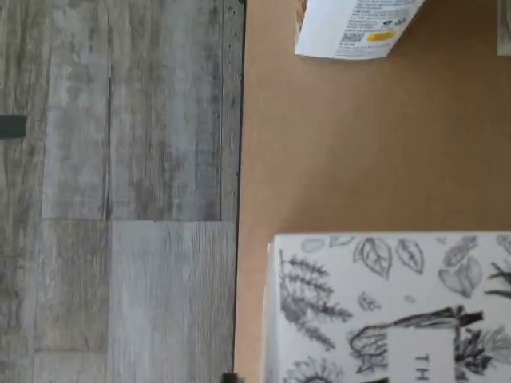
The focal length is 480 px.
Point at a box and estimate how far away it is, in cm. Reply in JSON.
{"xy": [350, 29], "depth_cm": 26.0}
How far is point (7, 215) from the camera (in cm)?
36.5
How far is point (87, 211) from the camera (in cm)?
36.6
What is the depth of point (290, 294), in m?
0.112
